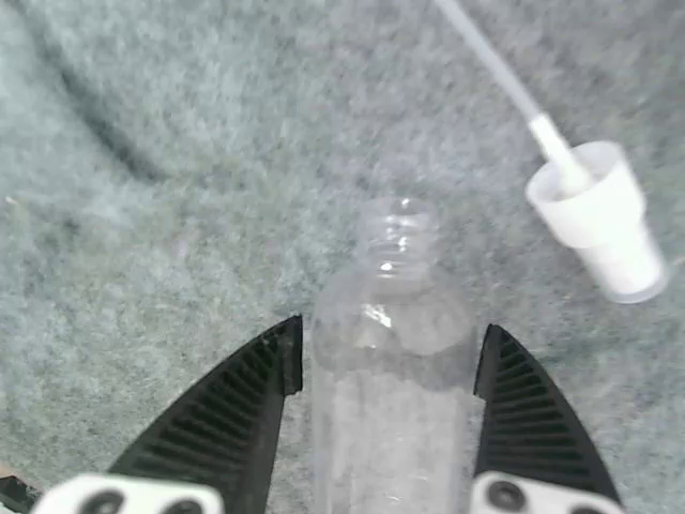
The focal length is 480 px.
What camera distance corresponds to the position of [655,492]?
0.181 m

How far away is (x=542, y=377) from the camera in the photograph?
108mm

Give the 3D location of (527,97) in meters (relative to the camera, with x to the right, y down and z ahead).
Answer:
(0.047, -0.043, 0.129)

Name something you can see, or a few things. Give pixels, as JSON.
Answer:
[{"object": "clear bottle", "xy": [391, 354]}]

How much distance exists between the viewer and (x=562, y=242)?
5.22 inches

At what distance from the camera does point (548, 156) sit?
0.125m

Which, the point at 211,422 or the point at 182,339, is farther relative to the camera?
the point at 182,339

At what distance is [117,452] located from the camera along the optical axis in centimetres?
16.3

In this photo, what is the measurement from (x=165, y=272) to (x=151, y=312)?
0.046 feet

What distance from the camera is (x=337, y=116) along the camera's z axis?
5.08 inches

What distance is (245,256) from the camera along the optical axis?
5.54 inches

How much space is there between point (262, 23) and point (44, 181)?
0.072 meters

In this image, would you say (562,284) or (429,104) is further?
(562,284)

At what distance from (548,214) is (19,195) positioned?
14.2 centimetres

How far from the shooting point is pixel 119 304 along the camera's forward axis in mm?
144

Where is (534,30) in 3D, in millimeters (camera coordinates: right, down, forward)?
(46, -58, 124)

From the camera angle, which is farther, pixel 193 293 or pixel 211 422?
pixel 193 293

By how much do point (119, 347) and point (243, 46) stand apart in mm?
96
